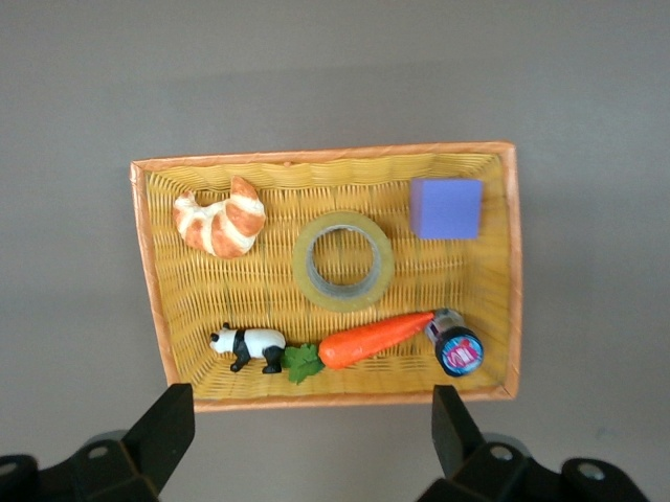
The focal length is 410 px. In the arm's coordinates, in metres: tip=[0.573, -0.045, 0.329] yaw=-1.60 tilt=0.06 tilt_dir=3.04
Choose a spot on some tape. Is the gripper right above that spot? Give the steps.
Tape: at (333, 297)
Spot straight below the gripper: (331, 266)
Offset right in the image ≈ 0.003 m
Offset up in the image ≈ -0.027 m
Image right, in the arm's axes = (cos(yaw), sin(yaw)) = (cos(-1.60), sin(-1.60)) = (-0.029, -1.000)
Image up, in the arm's axes = (-sin(yaw), cos(yaw)) = (1.000, -0.029)
Move = offset right * image right + offset up * image up = 0.003 * (-0.029, -1.000) + (-0.027) * (1.000, -0.029) = (-0.027, -0.002) m
Target = tip + move = (0.573, -0.045) + (-0.027, -0.002) = (0.546, -0.047) m
Length of the move = sqrt((-0.027)^2 + (-0.002)^2) = 0.027 m
Lined up (within 0.02 m)? 0.027 >= 0.02, so no
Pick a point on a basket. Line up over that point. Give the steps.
Basket: at (199, 292)
Spot straight below the gripper: (331, 266)
Offset right in the image ≈ -0.161 m
Offset up in the image ≈ -0.029 m
Image right, in the arm's axes = (cos(yaw), sin(yaw)) = (cos(-1.60), sin(-1.60)) = (-0.029, -1.000)
Image up, in the arm's axes = (-sin(yaw), cos(yaw)) = (1.000, -0.029)
Move = offset right * image right + offset up * image up = -0.161 * (-0.029, -1.000) + (-0.029) * (1.000, -0.029) = (-0.024, 0.162) m
Target = tip + move = (0.573, -0.045) + (-0.024, 0.162) = (0.549, 0.117) m
Length of the move = sqrt((-0.024)^2 + 0.162^2) = 0.164 m
Already lined up (within 0.02 m)? 0.164 >= 0.02, so no
